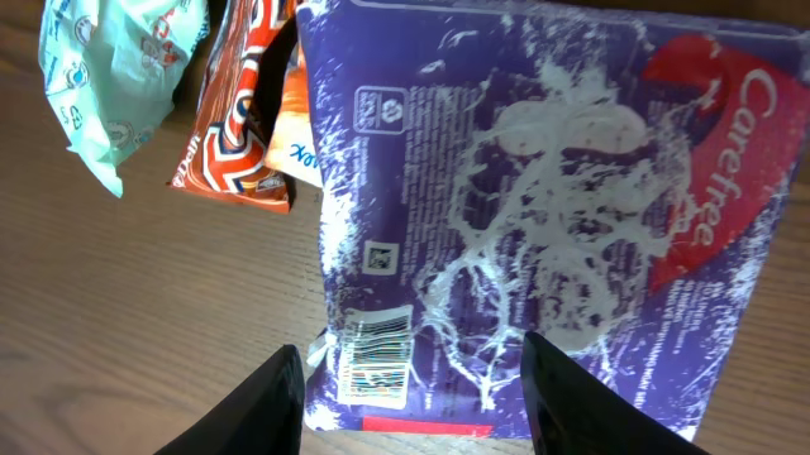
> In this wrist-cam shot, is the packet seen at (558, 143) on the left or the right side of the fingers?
right
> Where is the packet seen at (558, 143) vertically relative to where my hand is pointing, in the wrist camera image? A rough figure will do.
up 5 centimetres
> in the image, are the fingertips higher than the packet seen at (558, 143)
no
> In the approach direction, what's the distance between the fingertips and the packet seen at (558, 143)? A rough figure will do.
2 centimetres
